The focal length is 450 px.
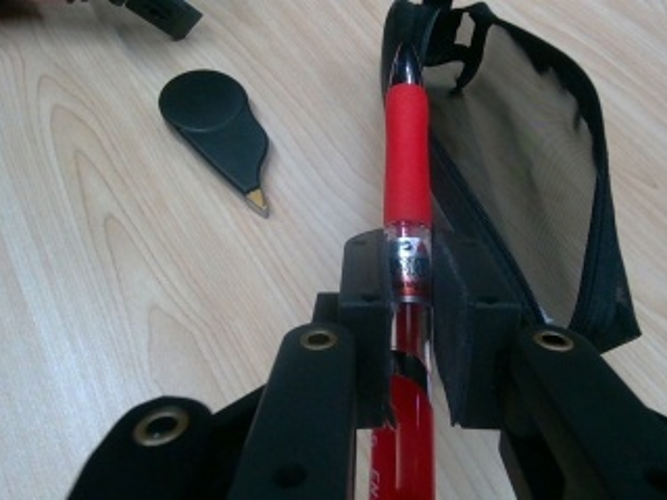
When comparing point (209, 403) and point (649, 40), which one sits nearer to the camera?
point (209, 403)

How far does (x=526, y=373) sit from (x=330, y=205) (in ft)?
0.624

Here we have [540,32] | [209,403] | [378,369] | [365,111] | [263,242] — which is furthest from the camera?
[540,32]

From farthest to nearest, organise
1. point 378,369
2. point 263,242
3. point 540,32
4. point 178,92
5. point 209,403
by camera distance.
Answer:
point 540,32 → point 178,92 → point 263,242 → point 209,403 → point 378,369

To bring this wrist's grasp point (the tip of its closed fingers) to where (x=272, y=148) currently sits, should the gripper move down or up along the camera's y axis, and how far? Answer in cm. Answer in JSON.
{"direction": "up", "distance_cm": 6.5}

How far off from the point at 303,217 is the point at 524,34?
0.144 m

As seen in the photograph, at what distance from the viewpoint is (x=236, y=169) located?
0.243m

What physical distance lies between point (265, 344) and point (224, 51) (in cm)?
20.5

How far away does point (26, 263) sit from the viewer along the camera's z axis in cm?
22.5

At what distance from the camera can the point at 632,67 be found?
0.322m

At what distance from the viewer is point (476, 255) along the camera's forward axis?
0.092m

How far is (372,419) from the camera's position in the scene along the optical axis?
8.2cm

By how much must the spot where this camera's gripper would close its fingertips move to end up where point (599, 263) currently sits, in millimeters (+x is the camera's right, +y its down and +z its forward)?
(79, -2, 44)

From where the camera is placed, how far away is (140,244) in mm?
233

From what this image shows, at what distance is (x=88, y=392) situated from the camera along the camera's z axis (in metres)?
0.198

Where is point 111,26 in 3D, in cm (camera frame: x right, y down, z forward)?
(-14.8, -15.1, 31.3)

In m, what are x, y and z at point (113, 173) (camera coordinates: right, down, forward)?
(-0.118, -0.041, 0.253)

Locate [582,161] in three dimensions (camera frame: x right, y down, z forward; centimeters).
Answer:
(11.1, -4.0, 19.5)

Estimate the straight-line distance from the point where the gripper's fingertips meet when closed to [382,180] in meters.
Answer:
0.155

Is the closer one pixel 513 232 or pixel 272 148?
pixel 513 232

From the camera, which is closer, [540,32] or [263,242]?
[263,242]

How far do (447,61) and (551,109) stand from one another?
0.282 ft

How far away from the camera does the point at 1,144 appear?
0.851 ft

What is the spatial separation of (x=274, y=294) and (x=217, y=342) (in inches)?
1.33

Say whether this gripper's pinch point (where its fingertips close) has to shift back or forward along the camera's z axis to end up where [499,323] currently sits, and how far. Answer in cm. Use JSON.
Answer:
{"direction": "back", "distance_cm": 3.7}

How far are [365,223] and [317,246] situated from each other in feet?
0.097

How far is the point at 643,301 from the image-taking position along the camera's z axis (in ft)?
0.749
